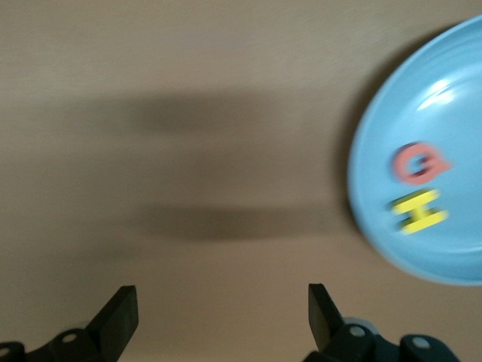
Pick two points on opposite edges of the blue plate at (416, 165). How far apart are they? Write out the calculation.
Real size ≈ 16.3 cm
Edge pixels: (415, 53), (415, 274)
Size in pixels = 274 - 53 = 221 px
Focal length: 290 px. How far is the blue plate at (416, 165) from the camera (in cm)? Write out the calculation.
Depth = focal length · real size / size in pixels = 290 · 16.3 / 221 = 21.4 cm
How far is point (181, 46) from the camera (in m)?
0.22
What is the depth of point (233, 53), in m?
0.21
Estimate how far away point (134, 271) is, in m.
0.28
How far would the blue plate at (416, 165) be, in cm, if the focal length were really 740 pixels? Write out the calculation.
Depth = focal length · real size / size in pixels = 740 · 16.3 / 221 = 54.6 cm
